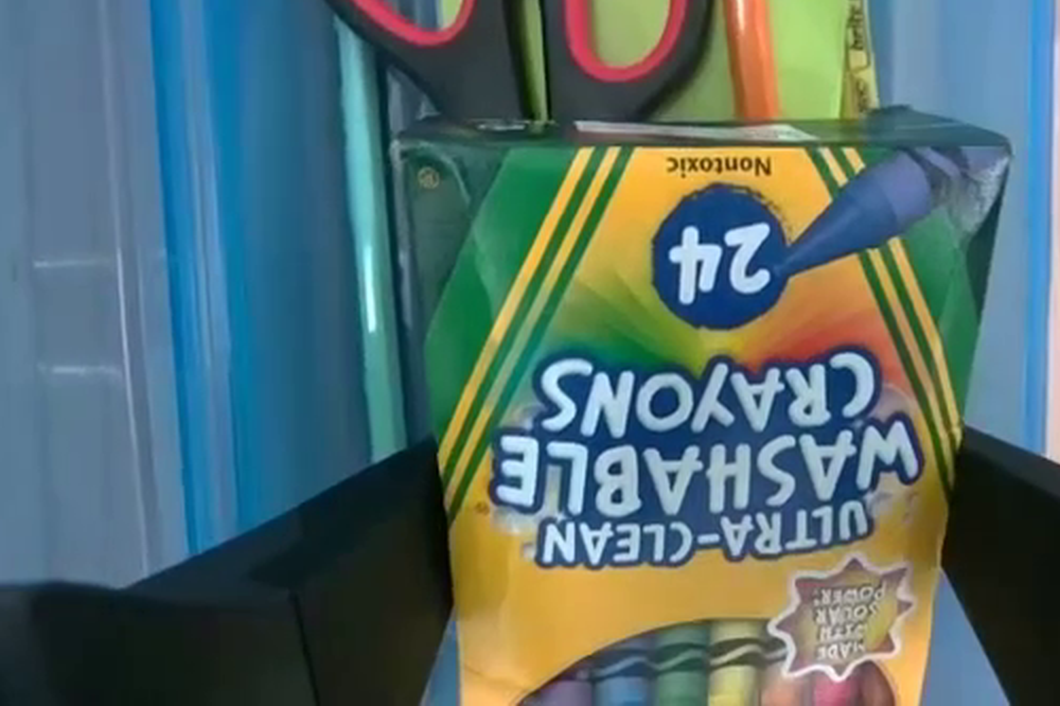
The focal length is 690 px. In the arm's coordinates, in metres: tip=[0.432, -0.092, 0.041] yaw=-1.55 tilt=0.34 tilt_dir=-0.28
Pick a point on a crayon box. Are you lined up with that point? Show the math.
Crayon box: pixel (694, 299)
Spot straight below the gripper: (695, 451)
Error right in the image ~ -0.006 m
Error up in the image ~ 0.024 m
Image right, in the arm's axes = (cos(yaw), sin(yaw)) = (cos(-1.55), sin(-1.55)) = (0.021, -1.000)
Image up, in the arm's axes = (-sin(yaw), cos(yaw)) = (1.000, 0.021)
Move = error right * image right + error up * image up = -0.006 * (0.021, -1.000) + 0.024 * (1.000, 0.021) = (0.024, 0.007) m
Target = tip + move = (0.432, -0.092) + (0.024, 0.007) = (0.456, -0.085) m
Distance to move = sqrt(0.024**2 + 0.007**2) = 0.025 m
Lined up (within 0.02 m)? 0.025 >= 0.02, so no
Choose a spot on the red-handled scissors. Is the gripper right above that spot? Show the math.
Red-handled scissors: pixel (463, 62)
Spot straight below the gripper: (695, 451)
Error right in the image ~ -0.039 m
Error up in the image ~ 0.068 m
Image right, in the arm's axes = (cos(yaw), sin(yaw)) = (cos(-1.55), sin(-1.55)) = (0.021, -1.000)
Image up, in the arm's axes = (-sin(yaw), cos(yaw)) = (1.000, 0.021)
Move = error right * image right + error up * image up = -0.039 * (0.021, -1.000) + 0.068 * (1.000, 0.021) = (0.067, 0.040) m
Target = tip + move = (0.432, -0.092) + (0.067, 0.040) = (0.499, -0.052) m
Distance to move = sqrt(0.067**2 + 0.040**2) = 0.078 m
Lined up (within 0.02 m)? 0.078 >= 0.02, so no
